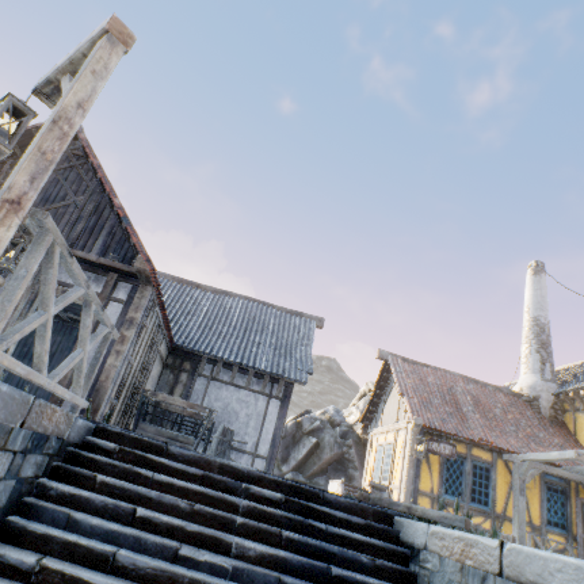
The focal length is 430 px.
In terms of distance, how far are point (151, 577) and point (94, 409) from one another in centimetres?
441

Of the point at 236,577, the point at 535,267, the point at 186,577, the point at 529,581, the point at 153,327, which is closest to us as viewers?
the point at 529,581

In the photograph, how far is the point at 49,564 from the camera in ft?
12.7

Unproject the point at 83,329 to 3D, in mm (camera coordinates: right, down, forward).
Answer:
(-2308, 416, 4621)

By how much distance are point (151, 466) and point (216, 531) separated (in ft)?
4.19

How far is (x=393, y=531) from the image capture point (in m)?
5.95

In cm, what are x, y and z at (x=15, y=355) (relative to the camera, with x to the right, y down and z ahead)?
(-881, 202, 1321)

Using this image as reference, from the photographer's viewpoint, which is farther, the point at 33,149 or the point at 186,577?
the point at 186,577

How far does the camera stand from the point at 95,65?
3.31m

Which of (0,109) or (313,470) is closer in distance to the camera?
(0,109)

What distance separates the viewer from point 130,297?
28.8 ft

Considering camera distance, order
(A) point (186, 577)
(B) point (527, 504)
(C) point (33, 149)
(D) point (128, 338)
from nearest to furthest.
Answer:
(C) point (33, 149)
(A) point (186, 577)
(D) point (128, 338)
(B) point (527, 504)

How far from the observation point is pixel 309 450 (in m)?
22.4

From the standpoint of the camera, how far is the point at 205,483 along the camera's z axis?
18.8 feet

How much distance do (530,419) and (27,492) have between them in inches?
675

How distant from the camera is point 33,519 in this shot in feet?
14.4

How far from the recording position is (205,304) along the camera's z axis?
15539mm

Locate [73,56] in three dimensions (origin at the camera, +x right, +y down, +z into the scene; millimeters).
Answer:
(-2005, -2157, 3742)

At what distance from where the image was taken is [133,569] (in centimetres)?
420

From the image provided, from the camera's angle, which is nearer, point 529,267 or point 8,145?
point 8,145

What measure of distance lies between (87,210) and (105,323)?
4.98m

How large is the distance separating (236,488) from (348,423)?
63.2 feet

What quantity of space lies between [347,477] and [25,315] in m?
17.9
